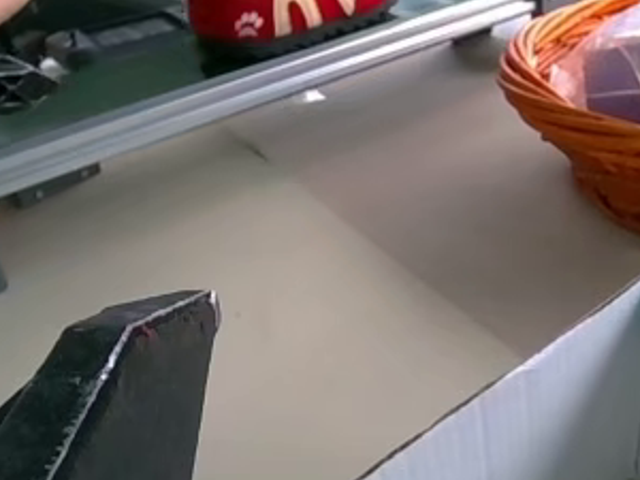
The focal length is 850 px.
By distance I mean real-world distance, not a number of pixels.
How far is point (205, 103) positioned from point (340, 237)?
133 mm

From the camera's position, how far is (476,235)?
1.387 ft

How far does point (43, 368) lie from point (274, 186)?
0.446 m

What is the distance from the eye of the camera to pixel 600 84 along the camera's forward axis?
42.2cm

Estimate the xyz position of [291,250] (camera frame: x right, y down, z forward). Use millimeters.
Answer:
(-14, 6, 445)

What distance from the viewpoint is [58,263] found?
473 millimetres

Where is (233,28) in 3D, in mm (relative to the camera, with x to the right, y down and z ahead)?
(-53, -132, 544)

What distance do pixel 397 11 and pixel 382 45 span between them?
0.043 m

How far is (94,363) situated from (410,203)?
1.313 feet

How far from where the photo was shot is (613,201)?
1.336 feet

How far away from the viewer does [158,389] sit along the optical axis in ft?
0.271

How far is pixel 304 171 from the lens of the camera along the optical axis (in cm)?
53.0

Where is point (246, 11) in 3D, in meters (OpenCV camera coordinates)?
(-0.044, -0.142, 0.540)

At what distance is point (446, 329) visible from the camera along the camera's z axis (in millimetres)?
359

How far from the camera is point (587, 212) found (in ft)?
1.384

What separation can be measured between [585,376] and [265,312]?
7.33 inches

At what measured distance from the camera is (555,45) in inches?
20.50

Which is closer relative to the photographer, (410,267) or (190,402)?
(190,402)

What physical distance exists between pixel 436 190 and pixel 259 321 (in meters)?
0.140
